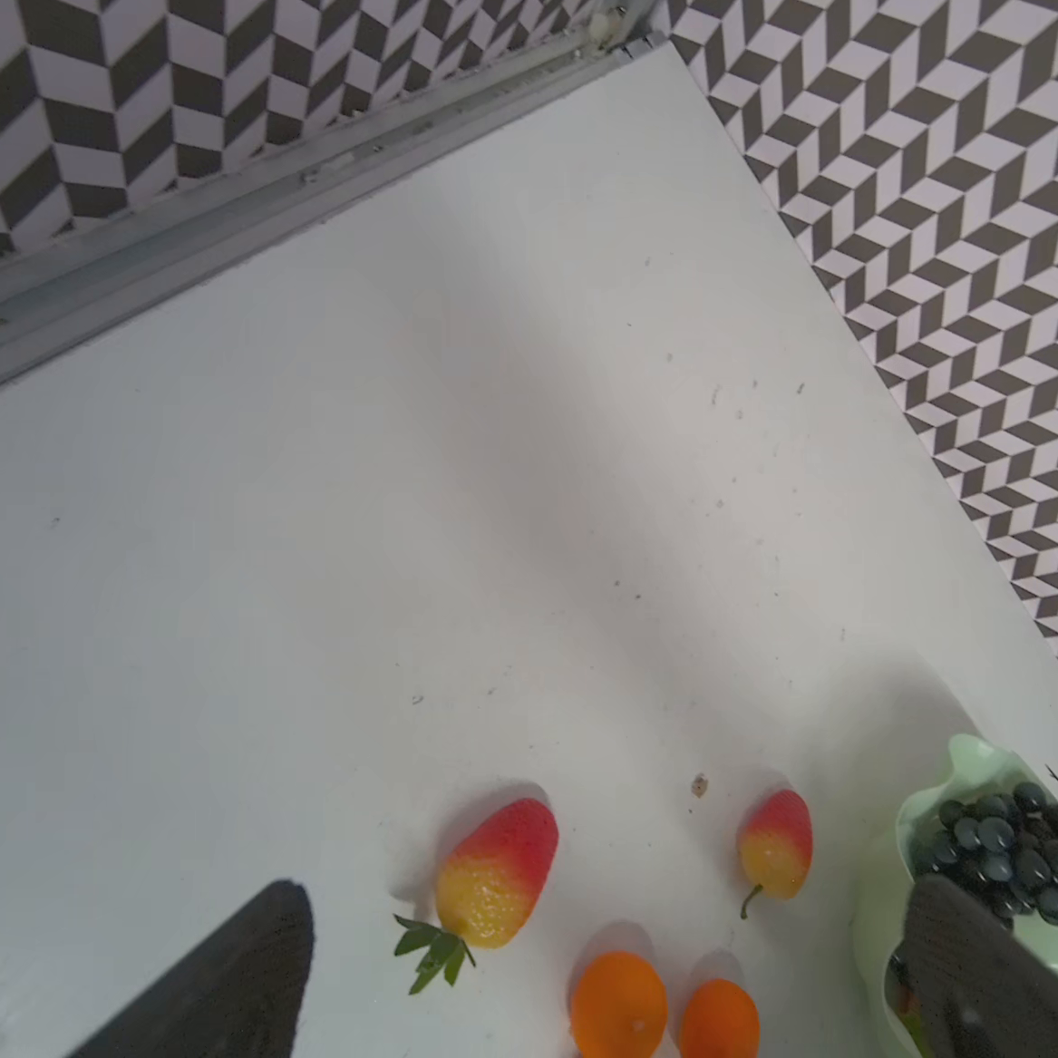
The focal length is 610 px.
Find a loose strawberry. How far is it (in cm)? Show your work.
Location: (495, 871)
Edges: (440, 867), (517, 932)
Apparent size = √((517 − 440)² + (932 − 867)²) = 101 px
True size ≈ 4.0 cm
Depth = focal length × true size ÷ apparent size = 610 × 4.0 ÷ 101 = 24.2 cm
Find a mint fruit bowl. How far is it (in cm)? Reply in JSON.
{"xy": [975, 772], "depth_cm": 38.3}
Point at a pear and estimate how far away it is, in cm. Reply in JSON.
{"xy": [777, 843], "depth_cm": 32.1}
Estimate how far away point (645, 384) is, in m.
0.384
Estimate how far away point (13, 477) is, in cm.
21.4
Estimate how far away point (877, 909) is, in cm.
36.0
